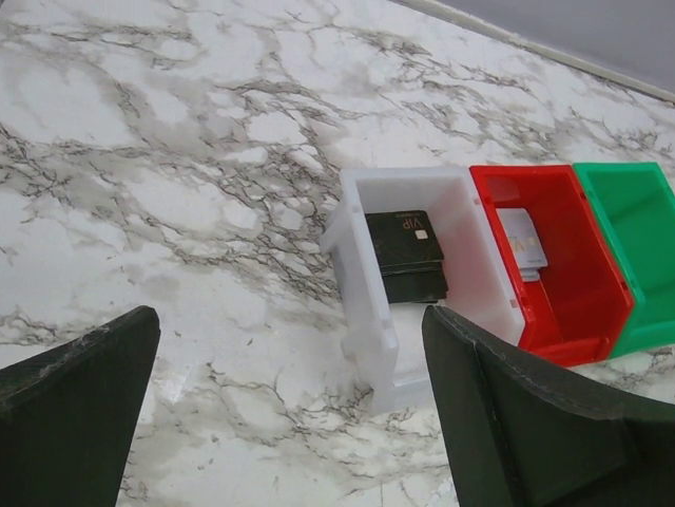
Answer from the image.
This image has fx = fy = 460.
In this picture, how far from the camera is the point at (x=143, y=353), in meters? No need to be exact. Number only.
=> 0.13
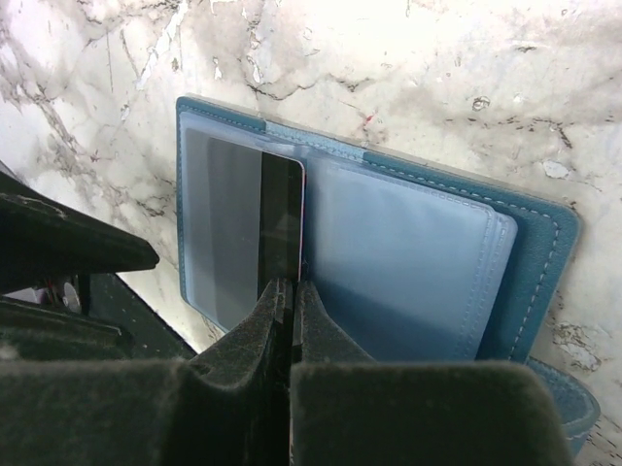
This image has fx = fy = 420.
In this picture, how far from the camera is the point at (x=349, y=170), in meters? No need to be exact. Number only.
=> 0.13
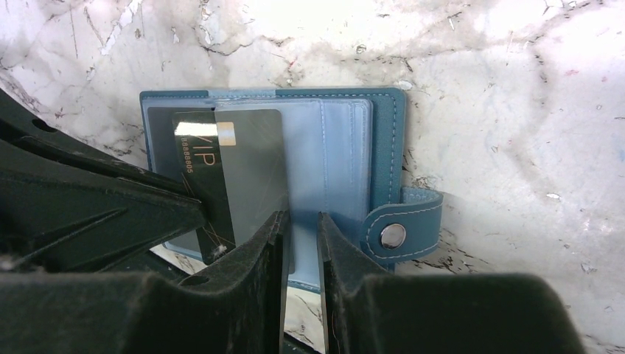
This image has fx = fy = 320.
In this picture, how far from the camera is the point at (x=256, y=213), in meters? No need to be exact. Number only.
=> 0.16
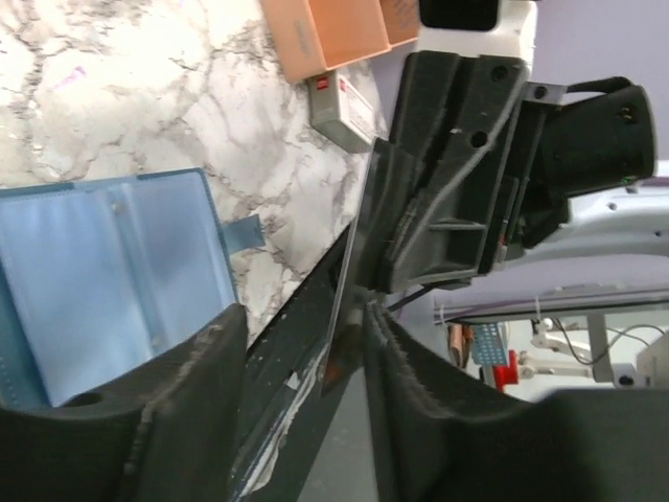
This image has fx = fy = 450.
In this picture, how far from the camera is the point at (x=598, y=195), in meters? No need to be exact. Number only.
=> 0.35
